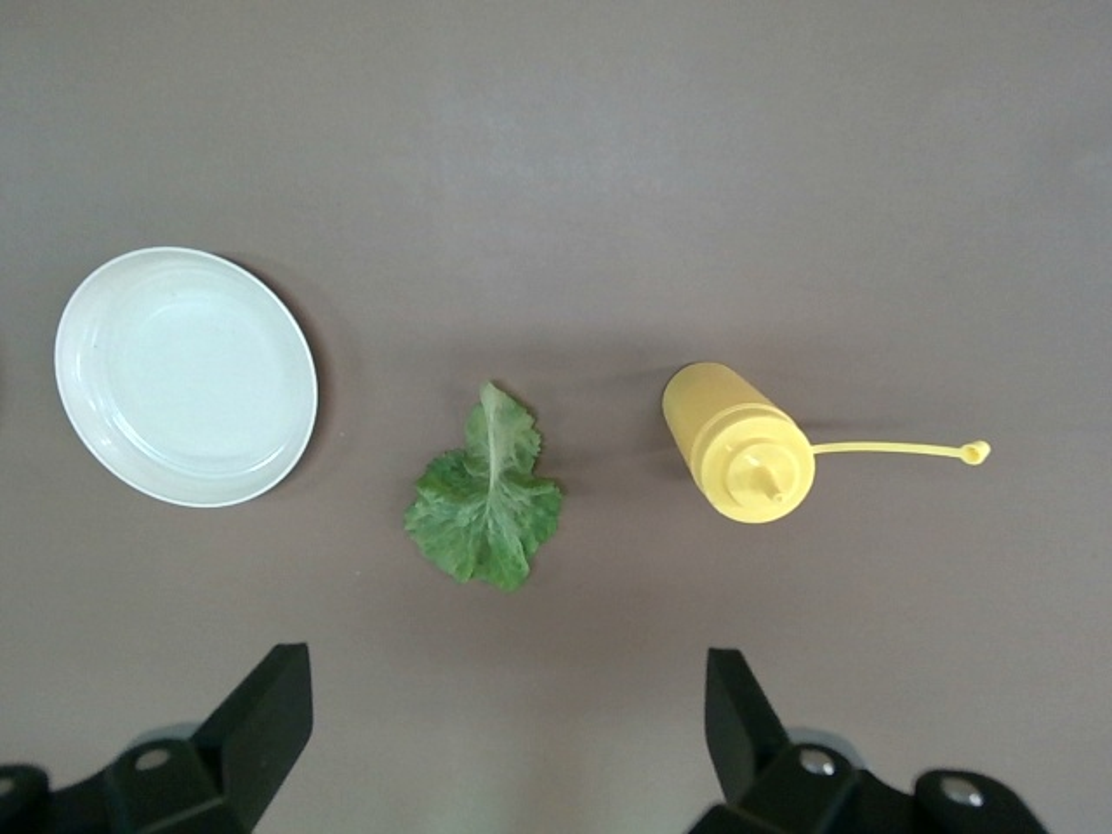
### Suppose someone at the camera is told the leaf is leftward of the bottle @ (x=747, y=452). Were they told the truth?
yes

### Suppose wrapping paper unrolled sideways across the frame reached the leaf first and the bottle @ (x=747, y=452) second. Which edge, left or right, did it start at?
left

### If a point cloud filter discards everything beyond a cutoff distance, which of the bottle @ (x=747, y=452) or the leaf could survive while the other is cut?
the bottle

